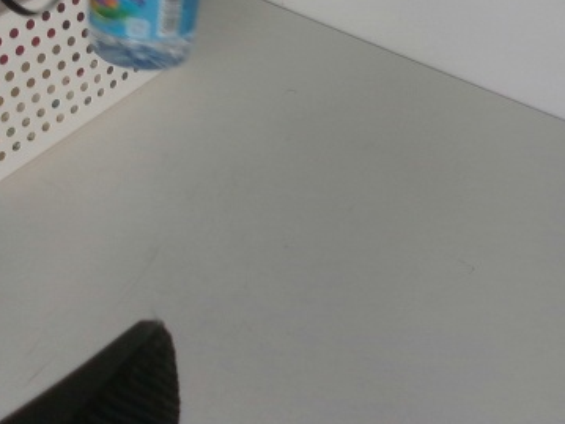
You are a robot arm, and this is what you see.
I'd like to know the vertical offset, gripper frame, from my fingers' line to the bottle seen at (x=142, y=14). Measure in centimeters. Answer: 1.6 centimeters up
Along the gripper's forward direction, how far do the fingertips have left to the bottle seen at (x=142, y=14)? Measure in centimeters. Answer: approximately 31.3 centimeters
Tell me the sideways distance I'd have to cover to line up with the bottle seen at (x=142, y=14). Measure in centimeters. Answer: 13.0 centimeters to the left
